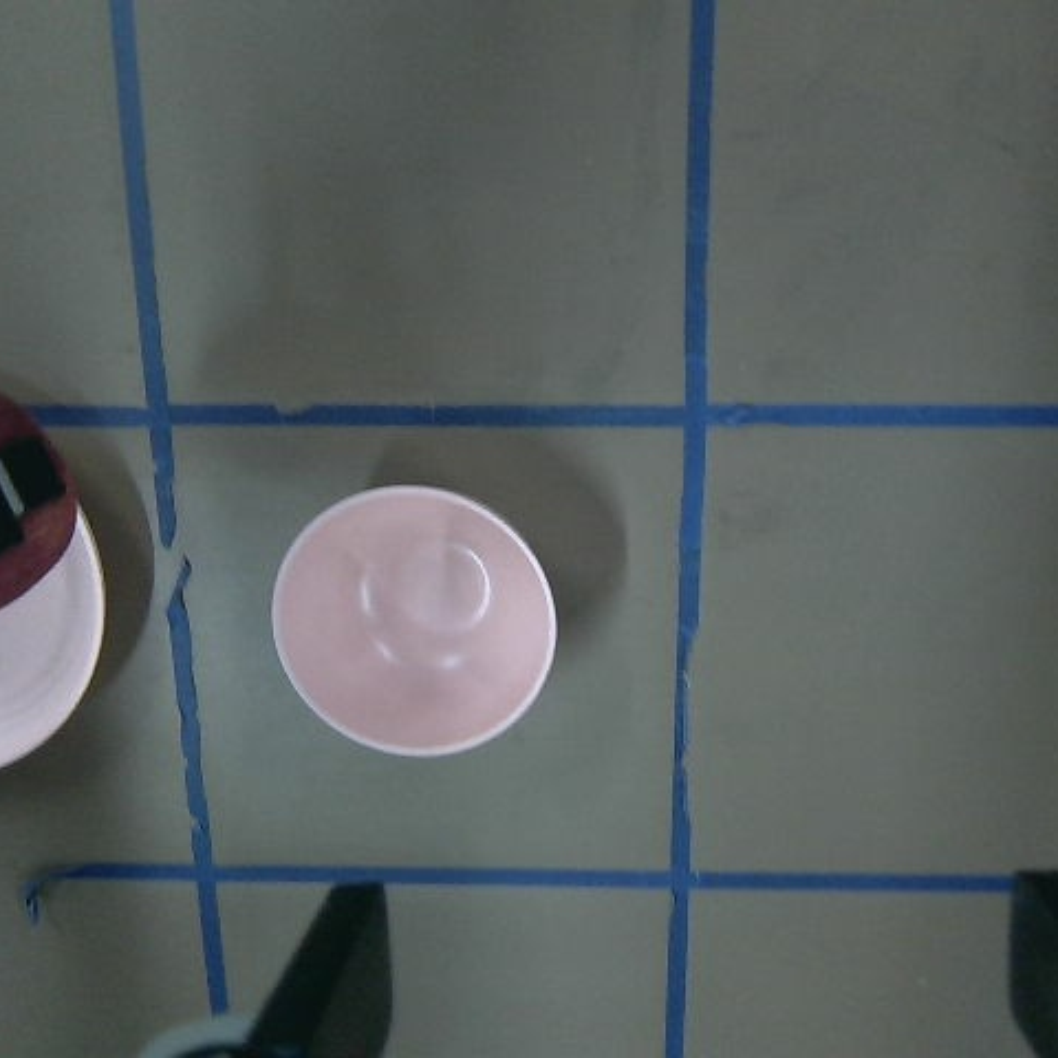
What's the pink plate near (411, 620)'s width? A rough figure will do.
12cm.

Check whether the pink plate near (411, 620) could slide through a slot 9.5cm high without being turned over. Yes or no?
Yes.

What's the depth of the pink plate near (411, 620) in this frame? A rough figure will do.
49cm.

